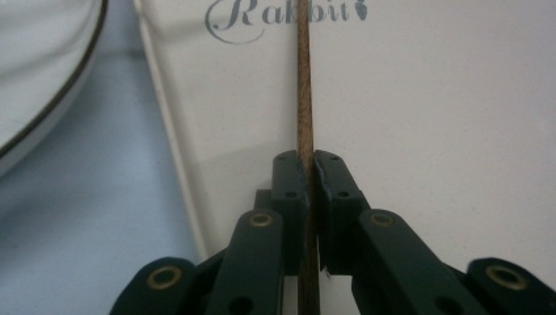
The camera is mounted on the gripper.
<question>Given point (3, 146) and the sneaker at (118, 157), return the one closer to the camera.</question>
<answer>Can't see any sneaker</answer>
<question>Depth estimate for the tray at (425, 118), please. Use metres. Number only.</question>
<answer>0.154</answer>
